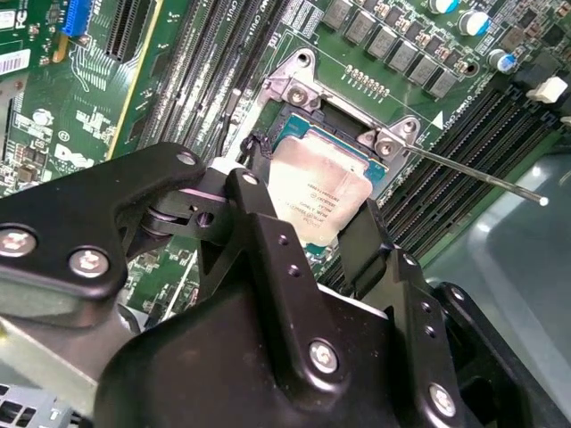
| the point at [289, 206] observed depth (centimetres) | 14.7 |
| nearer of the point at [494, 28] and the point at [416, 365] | point at [416, 365] |
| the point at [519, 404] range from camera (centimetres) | 8.1 |
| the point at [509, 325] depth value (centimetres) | 14.6 |
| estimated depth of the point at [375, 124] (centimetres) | 15.6 |
